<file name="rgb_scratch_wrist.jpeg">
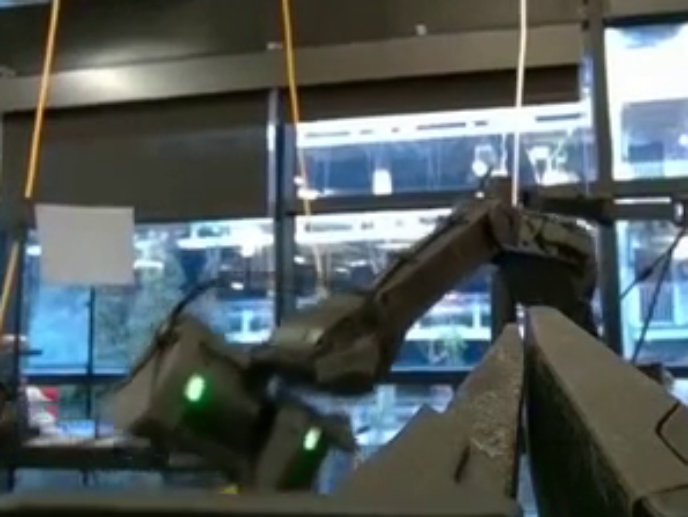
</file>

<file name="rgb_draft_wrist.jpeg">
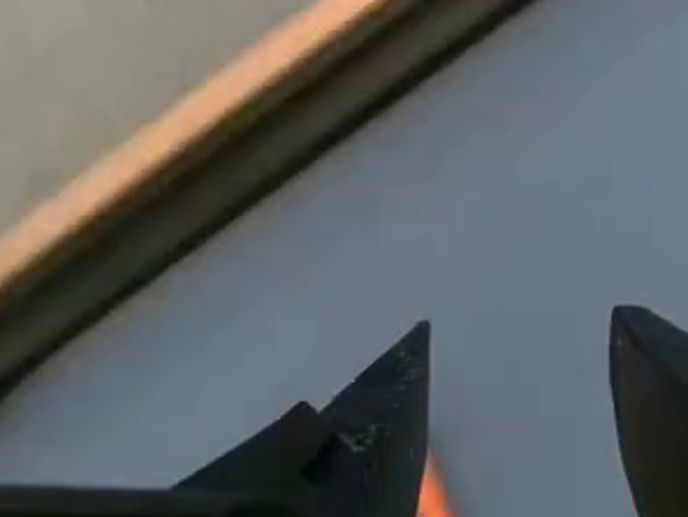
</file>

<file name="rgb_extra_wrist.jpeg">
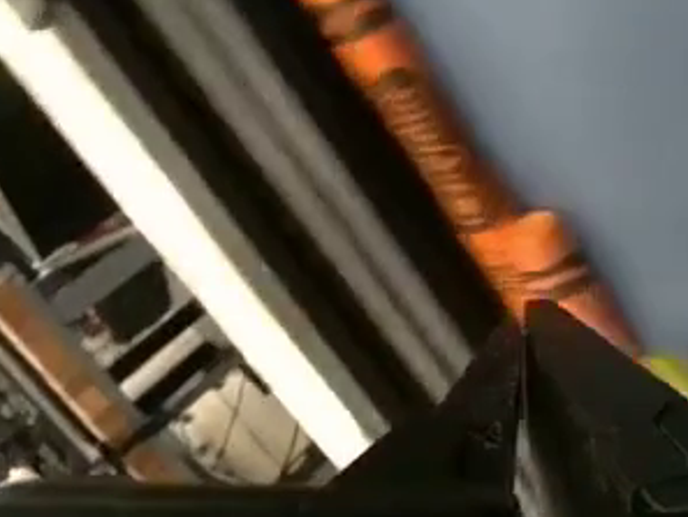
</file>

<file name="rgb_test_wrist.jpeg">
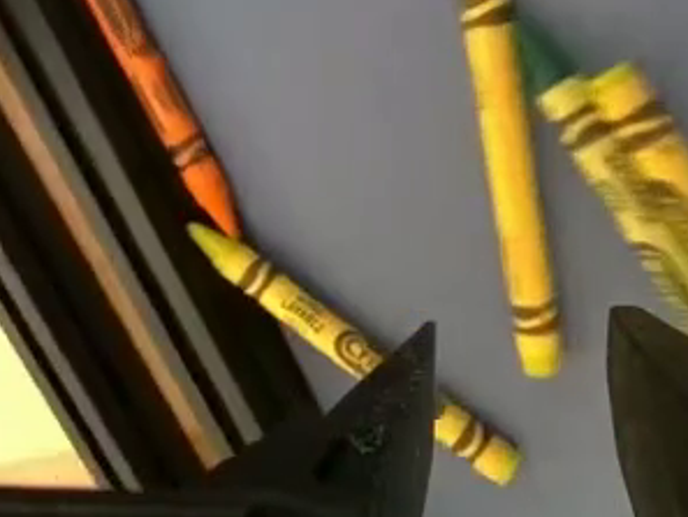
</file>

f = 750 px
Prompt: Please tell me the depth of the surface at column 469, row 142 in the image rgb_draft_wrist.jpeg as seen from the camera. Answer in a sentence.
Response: By my estimate, the surface at column 469, row 142 in the image rgb_draft_wrist.jpeg is 0.20 m from the camera.

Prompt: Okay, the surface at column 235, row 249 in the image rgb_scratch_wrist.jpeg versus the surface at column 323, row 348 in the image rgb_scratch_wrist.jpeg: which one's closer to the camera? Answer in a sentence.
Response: Between the surface at column 235, row 249 in the image rgb_scratch_wrist.jpeg and the surface at column 323, row 348 in the image rgb_scratch_wrist.jpeg, the one closer to the camera is the surface at column 323, row 348 in the image rgb_scratch_wrist.jpeg.

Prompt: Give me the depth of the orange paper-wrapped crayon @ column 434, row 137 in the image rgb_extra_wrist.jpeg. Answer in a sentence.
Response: Relative to the camera, the orange paper-wrapped crayon @ column 434, row 137 in the image rgb_extra_wrist.jpeg sits at a depth of 0.11 m.

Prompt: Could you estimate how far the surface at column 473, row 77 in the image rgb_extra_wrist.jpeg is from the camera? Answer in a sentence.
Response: The z-distance from the camera to the surface at column 473, row 77 in the image rgb_extra_wrist.jpeg is 0.11 m.

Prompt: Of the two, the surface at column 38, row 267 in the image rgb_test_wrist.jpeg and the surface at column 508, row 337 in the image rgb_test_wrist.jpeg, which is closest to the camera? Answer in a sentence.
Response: Weighing the surface at column 38, row 267 in the image rgb_test_wrist.jpeg against the surface at column 508, row 337 in the image rgb_test_wrist.jpeg for camera distance, the nearer is the surface at column 508, row 337 in the image rgb_test_wrist.jpeg.

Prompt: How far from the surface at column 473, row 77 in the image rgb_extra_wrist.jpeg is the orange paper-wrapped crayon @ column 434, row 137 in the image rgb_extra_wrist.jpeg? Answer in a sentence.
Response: The real-world distance between the orange paper-wrapped crayon @ column 434, row 137 in the image rgb_extra_wrist.jpeg and the surface at column 473, row 77 in the image rgb_extra_wrist.jpeg is approximately 0.01 m.

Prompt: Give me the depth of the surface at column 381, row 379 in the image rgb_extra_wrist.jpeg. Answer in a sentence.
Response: The surface at column 381, row 379 in the image rgb_extra_wrist.jpeg lies at roughly 0.18 m from the camera.

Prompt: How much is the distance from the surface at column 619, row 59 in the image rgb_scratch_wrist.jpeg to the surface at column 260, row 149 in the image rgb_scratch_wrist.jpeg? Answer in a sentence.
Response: As the crow flies, the surface at column 619, row 59 in the image rgb_scratch_wrist.jpeg to the surface at column 260, row 149 in the image rgb_scratch_wrist.jpeg is 1.67 m.

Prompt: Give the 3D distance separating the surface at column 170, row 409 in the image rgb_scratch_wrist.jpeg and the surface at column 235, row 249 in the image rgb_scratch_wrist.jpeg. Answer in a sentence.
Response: Between the surface at column 170, row 409 in the image rgb_scratch_wrist.jpeg and the surface at column 235, row 249 in the image rgb_scratch_wrist.jpeg, the distance is 3.13 m.

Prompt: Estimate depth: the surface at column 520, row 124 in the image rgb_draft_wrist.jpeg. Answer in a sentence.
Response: The surface at column 520, row 124 in the image rgb_draft_wrist.jpeg sits 0.20 m from the camera.

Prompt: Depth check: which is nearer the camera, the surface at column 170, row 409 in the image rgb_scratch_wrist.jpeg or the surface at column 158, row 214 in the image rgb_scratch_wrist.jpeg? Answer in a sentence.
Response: Of the surface at column 158, row 214 in the image rgb_scratch_wrist.jpeg and the surface at column 170, row 409 in the image rgb_scratch_wrist.jpeg, the one nearer the lens is the surface at column 170, row 409 in the image rgb_scratch_wrist.jpeg.

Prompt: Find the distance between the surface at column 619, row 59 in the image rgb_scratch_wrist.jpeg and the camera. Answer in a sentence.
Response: Along the camera's viewing axis, the surface at column 619, row 59 in the image rgb_scratch_wrist.jpeg is 3.13 m out.

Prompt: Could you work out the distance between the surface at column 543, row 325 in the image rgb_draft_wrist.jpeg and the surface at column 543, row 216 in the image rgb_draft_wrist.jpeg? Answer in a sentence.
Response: The real-world distance between the surface at column 543, row 325 in the image rgb_draft_wrist.jpeg and the surface at column 543, row 216 in the image rgb_draft_wrist.jpeg is approximately 0.03 m.

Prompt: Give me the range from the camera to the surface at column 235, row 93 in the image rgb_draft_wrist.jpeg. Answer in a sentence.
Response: The surface at column 235, row 93 in the image rgb_draft_wrist.jpeg lies at roughly 0.20 m from the camera.

